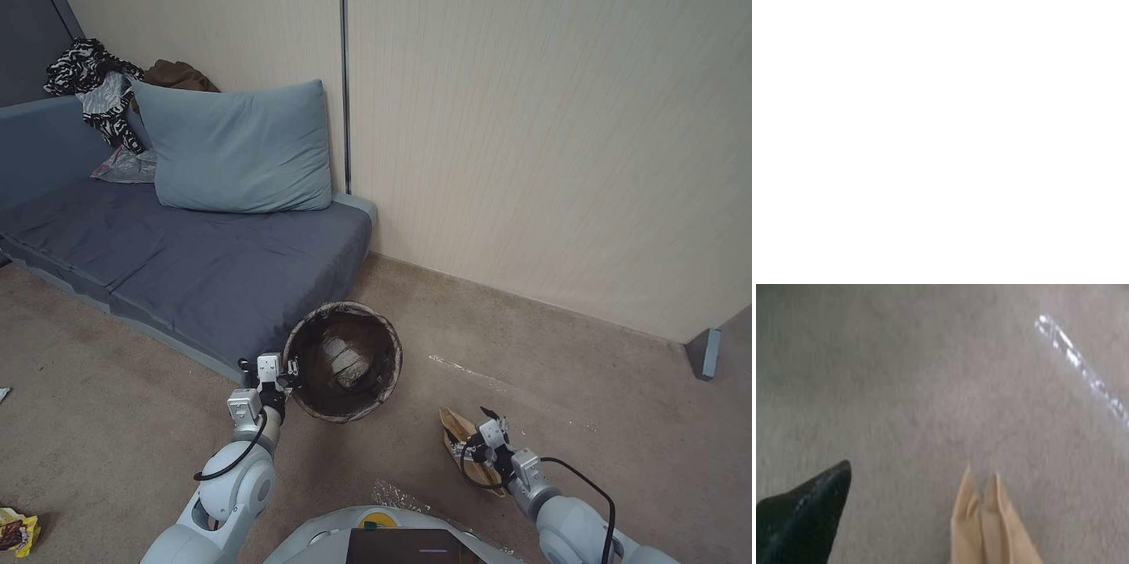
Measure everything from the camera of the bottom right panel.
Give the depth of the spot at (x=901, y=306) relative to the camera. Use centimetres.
Around 34.8 centimetres.
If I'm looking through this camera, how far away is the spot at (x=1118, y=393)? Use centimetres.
Around 33.0 centimetres.
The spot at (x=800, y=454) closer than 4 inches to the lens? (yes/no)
No.
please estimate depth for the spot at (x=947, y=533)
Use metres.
Around 0.256 metres.
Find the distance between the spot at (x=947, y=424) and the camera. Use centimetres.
Around 29.6 centimetres.
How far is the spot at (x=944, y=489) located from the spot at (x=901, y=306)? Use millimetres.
Around 154 millimetres.
